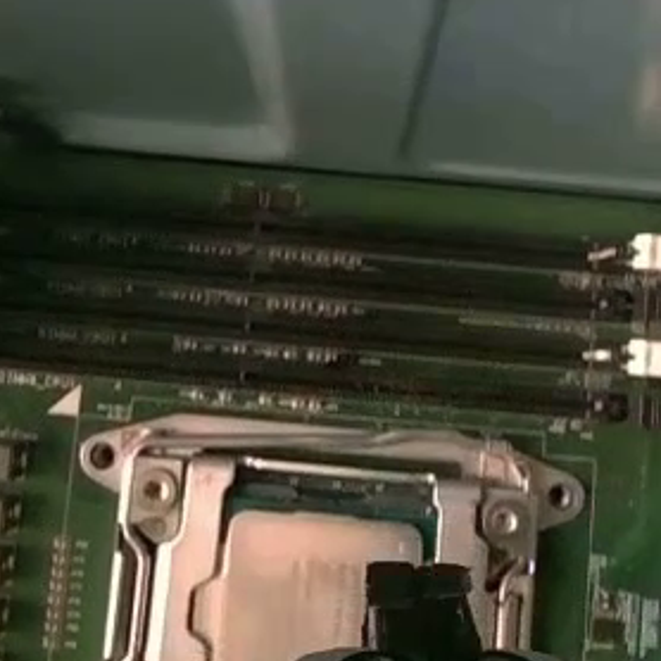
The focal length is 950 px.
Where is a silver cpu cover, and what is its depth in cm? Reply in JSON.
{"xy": [253, 519], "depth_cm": 18.4}
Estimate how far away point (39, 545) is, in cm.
19.0
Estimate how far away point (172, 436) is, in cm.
19.1
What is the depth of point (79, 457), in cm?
19.2
